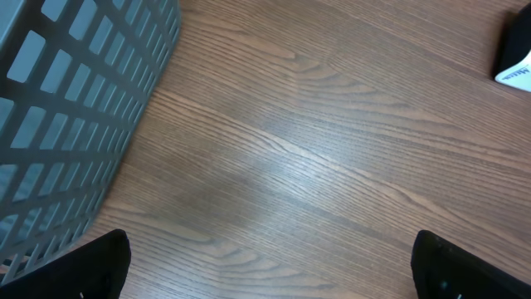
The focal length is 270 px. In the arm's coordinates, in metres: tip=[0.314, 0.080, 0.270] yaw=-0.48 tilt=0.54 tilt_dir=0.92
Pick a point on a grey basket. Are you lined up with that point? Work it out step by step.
Grey basket: pixel (87, 48)
Where the gripper would land: (245, 190)
Gap right in the picture: about -0.111 m
Gap up in the picture: about 0.106 m
Picture right, in the arm's axes = (cos(yaw), sin(yaw)) = (cos(-0.48), sin(-0.48)) = (0.887, -0.462)
Picture up, in the arm's axes = (-sin(yaw), cos(yaw)) = (0.462, 0.887)
Move = gap right * picture right + gap up * picture up = -0.111 * (0.887, -0.462) + 0.106 * (0.462, 0.887) = (-0.049, 0.145) m
New position = tip + move = (0.314, 0.080) + (-0.049, 0.145) = (0.265, 0.225) m
Length of the move = sqrt((-0.049)^2 + 0.145^2) = 0.153 m
Lined up (within 0.02 m)? 0.153 >= 0.02, so no
